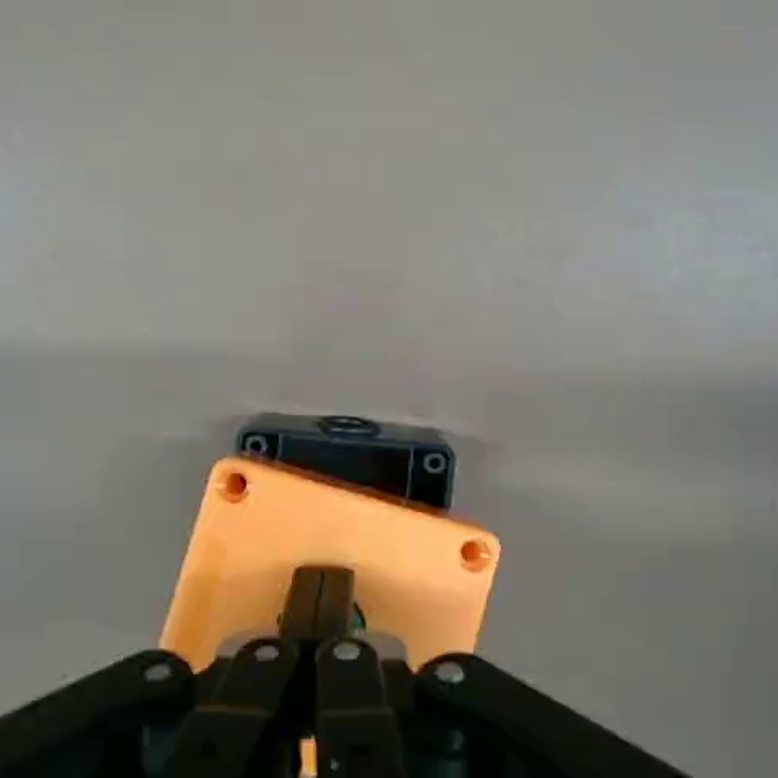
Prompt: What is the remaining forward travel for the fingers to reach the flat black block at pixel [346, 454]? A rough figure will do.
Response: Estimated 5 centimeters.

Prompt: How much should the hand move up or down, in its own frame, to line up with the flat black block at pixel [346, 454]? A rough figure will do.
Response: Move 3 centimeters up.

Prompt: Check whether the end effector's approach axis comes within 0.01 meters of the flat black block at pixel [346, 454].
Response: no

